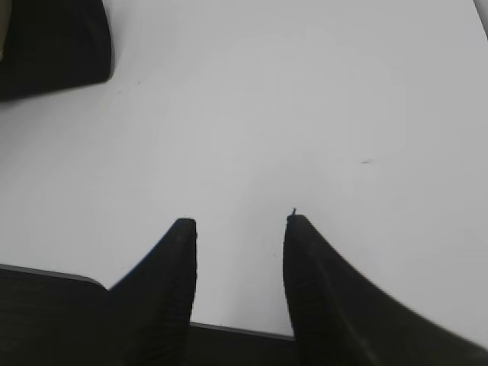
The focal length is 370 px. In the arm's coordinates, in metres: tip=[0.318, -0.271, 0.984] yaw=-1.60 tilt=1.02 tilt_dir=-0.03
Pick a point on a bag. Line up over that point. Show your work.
Bag: at (53, 46)
Spot straight below the gripper: (236, 348)
Error right in the image ≈ -0.194 m
Error up in the image ≈ 0.290 m
Image right, in the arm's axes = (cos(yaw), sin(yaw)) = (cos(-1.60), sin(-1.60)) = (-0.029, -1.000)
Image up, in the arm's axes = (-sin(yaw), cos(yaw)) = (1.000, -0.029)
Move = error right * image right + error up * image up = -0.194 * (-0.029, -1.000) + 0.290 * (1.000, -0.029) = (0.296, 0.186) m
New position = tip + move = (0.318, -0.271) + (0.296, 0.186) = (0.614, -0.085) m
Distance to move = sqrt(0.296^2 + 0.186^2) = 0.350 m
Lined up before the move (within 0.02 m)? 0.350 >= 0.02, so no
